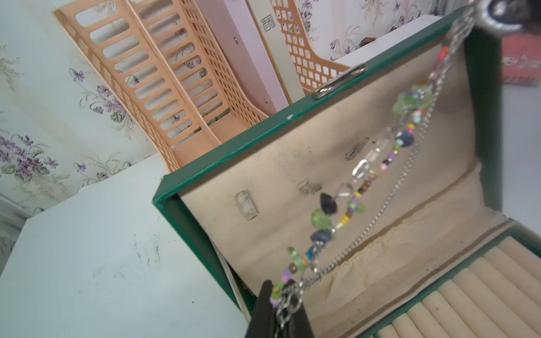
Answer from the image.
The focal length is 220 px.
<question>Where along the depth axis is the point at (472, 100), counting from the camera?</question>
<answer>157 mm, roughly.</answer>
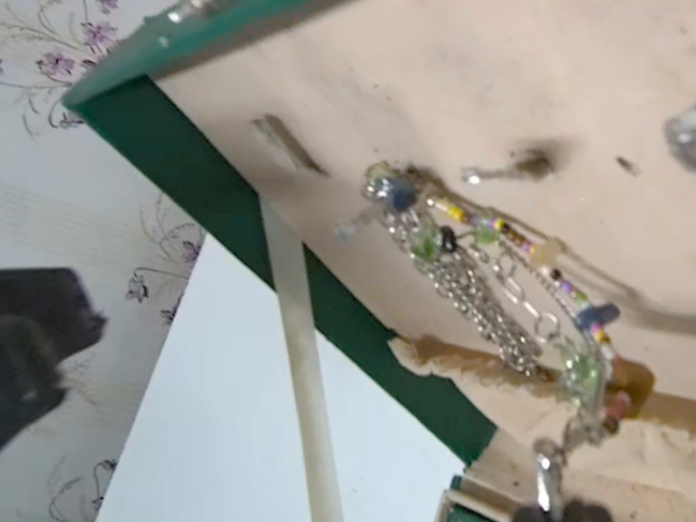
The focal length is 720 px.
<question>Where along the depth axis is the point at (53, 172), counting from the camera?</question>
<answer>662 mm, roughly.</answer>
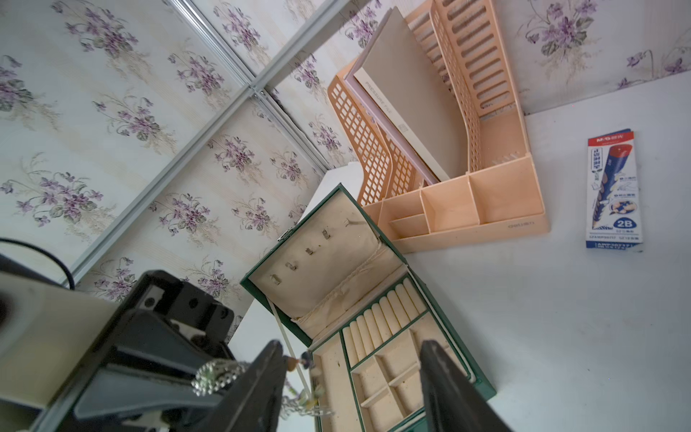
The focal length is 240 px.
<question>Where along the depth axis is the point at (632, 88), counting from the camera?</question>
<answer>406 mm, roughly.</answer>
